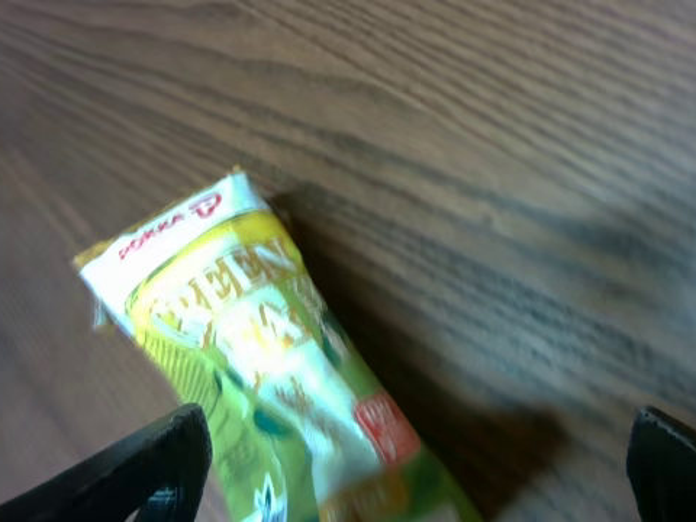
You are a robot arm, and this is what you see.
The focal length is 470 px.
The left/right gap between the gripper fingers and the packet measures 5.5 centimeters to the left.
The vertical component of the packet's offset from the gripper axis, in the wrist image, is 1.7 centimeters up.
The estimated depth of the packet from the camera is 11.8 centimeters.
